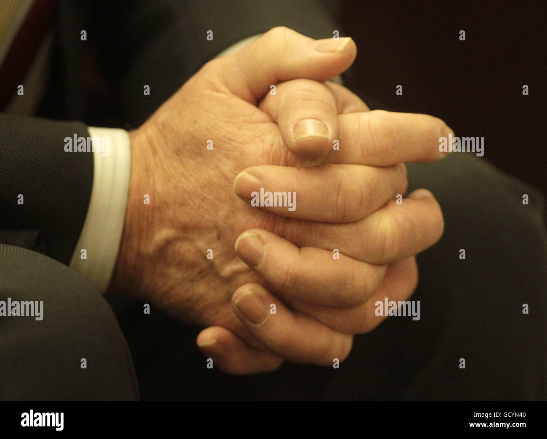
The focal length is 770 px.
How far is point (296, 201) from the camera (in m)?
0.312
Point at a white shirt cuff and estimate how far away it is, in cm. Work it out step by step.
Position in the image: (105, 207)
Endpoints: (95, 286), (115, 128)
Span in pixels = sqrt((115 - 95)**2 + (286 - 128)**2) = 159 px
Real span ~ 6.8 cm
Distance = focal length * real span / span in pixels = 770 * 6.8 / 159 = 32.9 cm
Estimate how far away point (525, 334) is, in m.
0.348
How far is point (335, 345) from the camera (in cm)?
33.3
